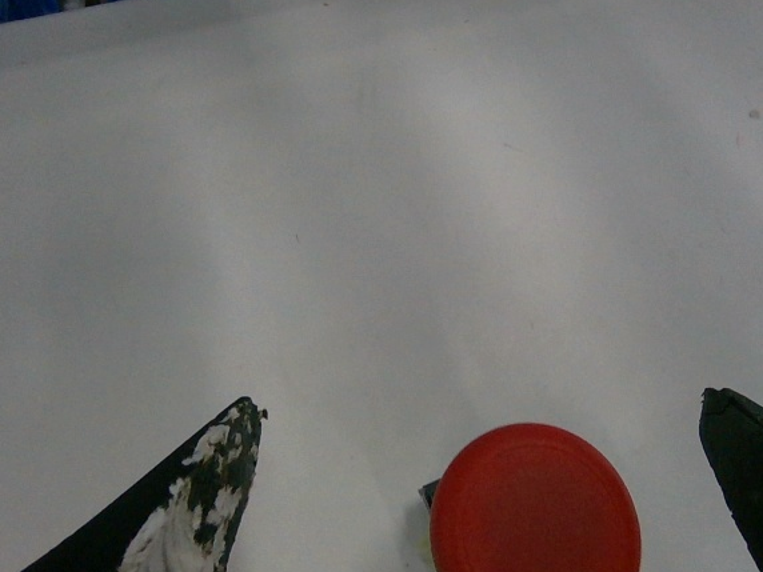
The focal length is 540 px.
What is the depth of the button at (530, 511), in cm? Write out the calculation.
Real span ≈ 3.7 cm
Edge pixels: (430, 511), (635, 511)
Apparent span = 635 − 430 = 205 px
Depth = focal length × real span / apparent span = 540 × 3.7 / 205 = 9.7 cm
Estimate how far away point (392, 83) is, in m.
0.237
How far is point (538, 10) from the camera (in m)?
0.266
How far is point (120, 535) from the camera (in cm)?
6.7
